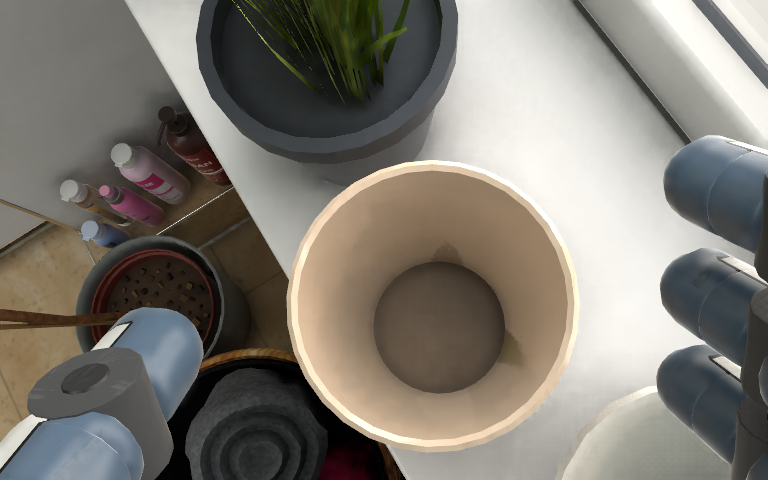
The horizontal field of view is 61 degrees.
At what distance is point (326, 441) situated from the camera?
2.194 feet

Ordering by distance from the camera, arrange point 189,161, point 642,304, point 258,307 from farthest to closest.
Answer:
point 258,307 > point 189,161 > point 642,304

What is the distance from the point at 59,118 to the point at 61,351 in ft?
1.851

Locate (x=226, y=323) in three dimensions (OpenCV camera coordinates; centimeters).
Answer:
(-24.0, 12.7, 100.1)

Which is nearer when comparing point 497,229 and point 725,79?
point 497,229

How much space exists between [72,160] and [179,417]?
40.8 centimetres

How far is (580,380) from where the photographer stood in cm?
26.2

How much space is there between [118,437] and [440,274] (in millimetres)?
181

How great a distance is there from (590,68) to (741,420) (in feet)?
0.669

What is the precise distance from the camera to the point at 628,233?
0.892ft

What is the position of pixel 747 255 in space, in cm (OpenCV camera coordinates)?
(14.7, 0.6, 26.5)

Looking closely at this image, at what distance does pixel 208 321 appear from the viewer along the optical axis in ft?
3.339

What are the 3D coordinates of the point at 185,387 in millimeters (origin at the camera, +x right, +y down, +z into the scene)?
(-39, 29, 129)

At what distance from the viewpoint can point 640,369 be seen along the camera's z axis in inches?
10.26

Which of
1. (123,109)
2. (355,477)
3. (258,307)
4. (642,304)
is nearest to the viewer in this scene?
(642,304)

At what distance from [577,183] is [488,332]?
74 millimetres

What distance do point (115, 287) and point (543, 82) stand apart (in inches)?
36.14

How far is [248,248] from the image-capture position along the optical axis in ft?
4.025

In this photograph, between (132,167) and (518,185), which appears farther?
(132,167)

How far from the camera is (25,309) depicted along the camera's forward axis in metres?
1.250

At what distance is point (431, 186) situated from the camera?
195mm

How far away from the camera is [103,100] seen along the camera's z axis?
85.4 centimetres

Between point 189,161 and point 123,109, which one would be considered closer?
point 123,109
